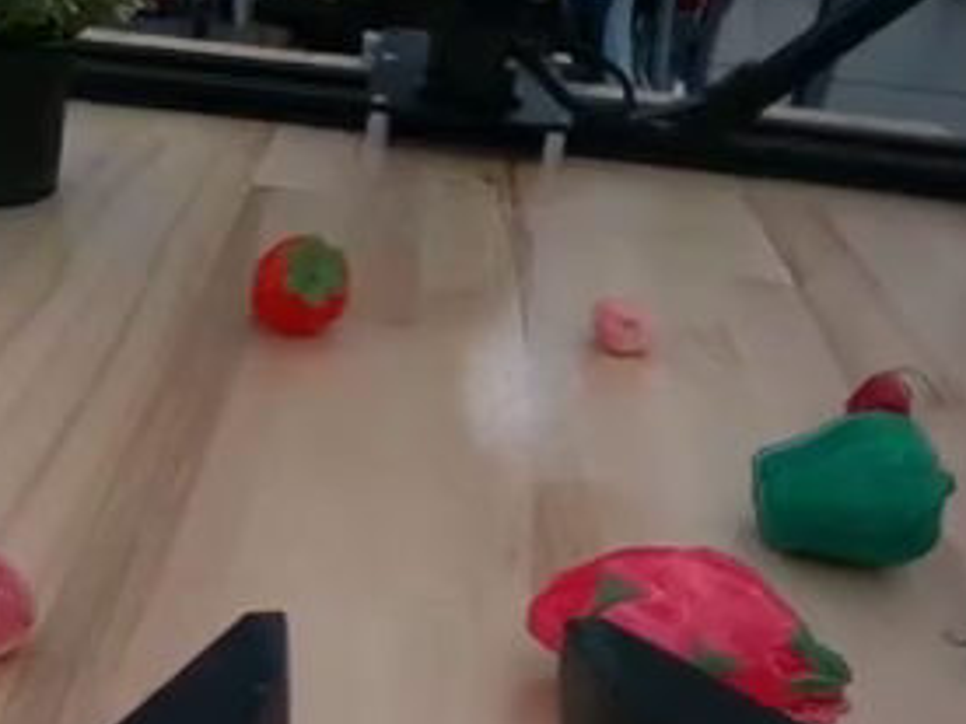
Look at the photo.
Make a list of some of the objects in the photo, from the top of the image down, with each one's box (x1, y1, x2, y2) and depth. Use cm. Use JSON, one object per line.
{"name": "red strawberry plush", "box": [252, 234, 350, 336], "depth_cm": 44.8}
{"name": "pink fabric ball", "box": [592, 297, 651, 357], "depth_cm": 47.2}
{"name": "red strawberry", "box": [844, 367, 934, 416], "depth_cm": 43.0}
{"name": "green bell pepper", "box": [752, 413, 956, 567], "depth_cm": 34.2}

